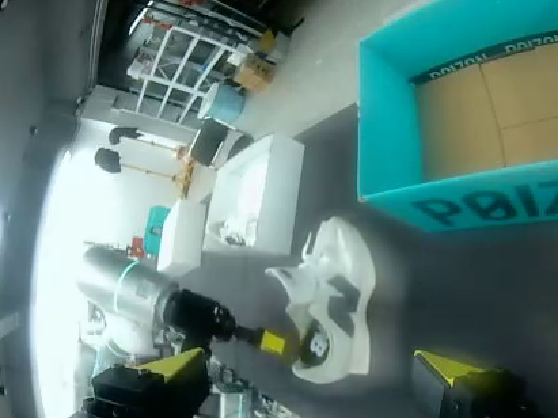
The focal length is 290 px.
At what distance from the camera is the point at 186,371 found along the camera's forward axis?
0.087m

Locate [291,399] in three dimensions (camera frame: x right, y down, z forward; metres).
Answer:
(0.017, 0.421, 0.537)

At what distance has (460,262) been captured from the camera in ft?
1.077

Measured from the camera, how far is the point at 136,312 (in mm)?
387

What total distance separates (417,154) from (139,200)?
4.669 meters

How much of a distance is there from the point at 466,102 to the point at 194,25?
10.231 feet

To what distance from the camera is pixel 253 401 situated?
185.6cm

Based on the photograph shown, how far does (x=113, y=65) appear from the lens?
4.228 meters

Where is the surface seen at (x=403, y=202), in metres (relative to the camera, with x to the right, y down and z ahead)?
(0.135, -0.009, 0.291)

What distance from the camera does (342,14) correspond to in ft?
7.654

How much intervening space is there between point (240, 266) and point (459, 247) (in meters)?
0.677

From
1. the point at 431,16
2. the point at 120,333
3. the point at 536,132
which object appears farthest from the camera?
the point at 120,333

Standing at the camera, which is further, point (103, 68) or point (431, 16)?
point (103, 68)

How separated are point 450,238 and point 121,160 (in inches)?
196.91

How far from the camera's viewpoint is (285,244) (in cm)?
66.0

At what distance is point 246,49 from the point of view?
10.084 feet

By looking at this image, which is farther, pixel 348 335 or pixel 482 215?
pixel 348 335
